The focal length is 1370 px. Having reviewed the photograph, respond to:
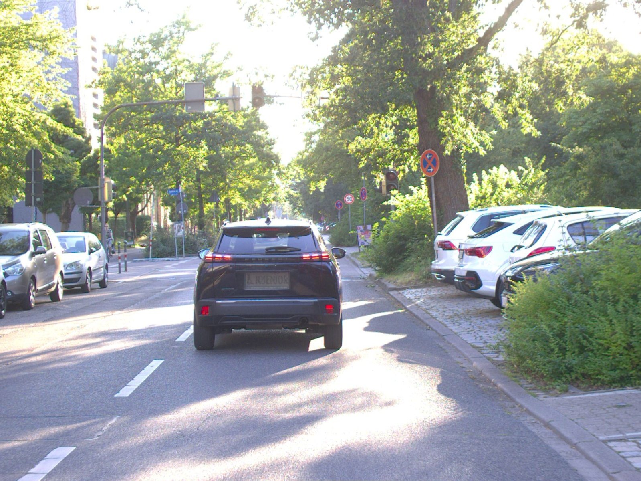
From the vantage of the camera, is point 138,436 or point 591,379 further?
point 591,379

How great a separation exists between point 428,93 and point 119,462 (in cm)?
2234

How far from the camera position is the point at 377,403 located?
11.7 metres

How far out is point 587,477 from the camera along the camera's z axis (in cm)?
842

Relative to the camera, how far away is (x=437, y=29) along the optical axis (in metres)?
28.2

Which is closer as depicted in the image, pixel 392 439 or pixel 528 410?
pixel 392 439

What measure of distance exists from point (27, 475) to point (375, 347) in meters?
8.64

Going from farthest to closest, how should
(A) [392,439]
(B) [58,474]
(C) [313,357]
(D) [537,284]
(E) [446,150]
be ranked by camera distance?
(E) [446,150]
(C) [313,357]
(D) [537,284]
(A) [392,439]
(B) [58,474]

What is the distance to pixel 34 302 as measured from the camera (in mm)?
26246

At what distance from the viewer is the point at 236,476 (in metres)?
8.29

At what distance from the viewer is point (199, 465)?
865 cm

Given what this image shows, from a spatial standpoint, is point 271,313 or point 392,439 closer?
point 392,439

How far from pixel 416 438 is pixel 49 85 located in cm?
3467

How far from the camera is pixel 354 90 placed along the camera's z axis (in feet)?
88.5

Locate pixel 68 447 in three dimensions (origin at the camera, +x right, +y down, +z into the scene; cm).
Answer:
(-173, 141, 944)

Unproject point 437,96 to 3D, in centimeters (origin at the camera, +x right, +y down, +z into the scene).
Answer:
(258, -314, 3016)

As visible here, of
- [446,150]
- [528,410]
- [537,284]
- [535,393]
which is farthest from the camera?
[446,150]

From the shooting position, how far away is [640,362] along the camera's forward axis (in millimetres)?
12484

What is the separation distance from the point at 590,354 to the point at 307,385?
269cm

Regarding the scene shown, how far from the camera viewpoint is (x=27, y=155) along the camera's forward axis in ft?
128

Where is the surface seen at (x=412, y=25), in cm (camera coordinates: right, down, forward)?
(184, -428, 2743)

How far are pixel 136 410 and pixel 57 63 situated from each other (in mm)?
32220

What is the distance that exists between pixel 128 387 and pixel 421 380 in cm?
283
